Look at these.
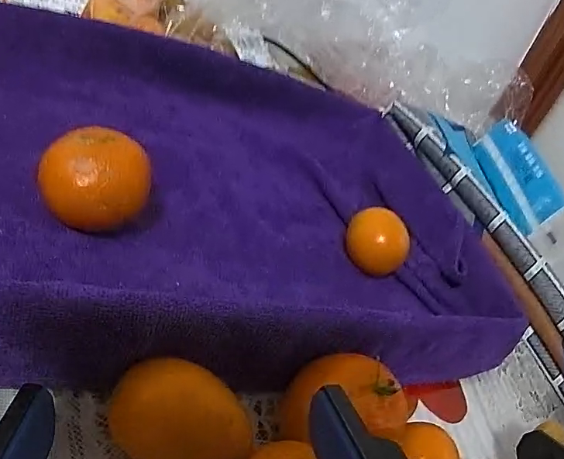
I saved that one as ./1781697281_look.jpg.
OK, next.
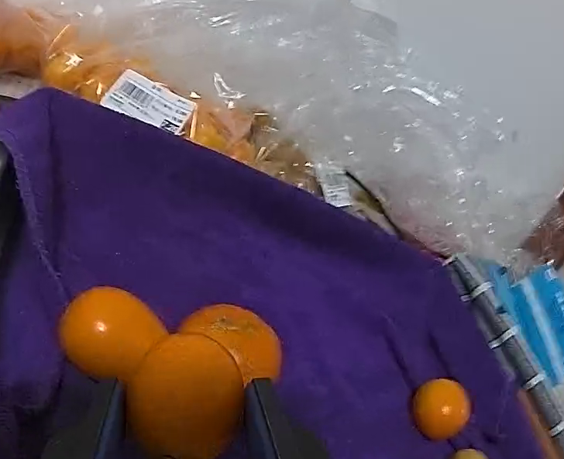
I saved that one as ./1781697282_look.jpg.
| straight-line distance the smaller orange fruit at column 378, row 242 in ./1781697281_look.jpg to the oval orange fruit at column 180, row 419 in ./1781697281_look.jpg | 15 cm |
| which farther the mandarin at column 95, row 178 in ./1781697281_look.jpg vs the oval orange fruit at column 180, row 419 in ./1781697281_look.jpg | the mandarin |
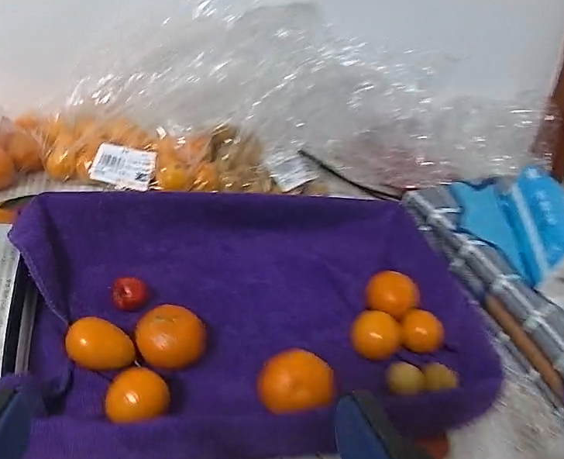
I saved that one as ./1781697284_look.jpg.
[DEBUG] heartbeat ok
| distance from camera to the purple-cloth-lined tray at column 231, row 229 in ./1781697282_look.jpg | 28 cm |
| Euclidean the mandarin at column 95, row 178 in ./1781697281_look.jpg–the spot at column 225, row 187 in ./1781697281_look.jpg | 9 cm |
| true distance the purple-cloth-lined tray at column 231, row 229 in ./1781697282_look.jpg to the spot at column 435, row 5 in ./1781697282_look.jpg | 34 cm |
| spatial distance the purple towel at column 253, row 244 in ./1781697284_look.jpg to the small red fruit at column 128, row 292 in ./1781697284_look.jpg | 13 cm |
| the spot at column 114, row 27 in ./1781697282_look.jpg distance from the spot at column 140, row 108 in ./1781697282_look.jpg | 8 cm |
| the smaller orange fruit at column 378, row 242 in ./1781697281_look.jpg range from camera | 24 cm |
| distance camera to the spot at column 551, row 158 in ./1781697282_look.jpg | 62 cm |
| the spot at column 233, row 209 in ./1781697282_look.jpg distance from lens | 29 cm |
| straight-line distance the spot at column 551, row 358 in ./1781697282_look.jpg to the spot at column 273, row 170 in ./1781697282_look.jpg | 31 cm |
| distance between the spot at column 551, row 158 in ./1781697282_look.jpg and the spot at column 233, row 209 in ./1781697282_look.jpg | 56 cm |
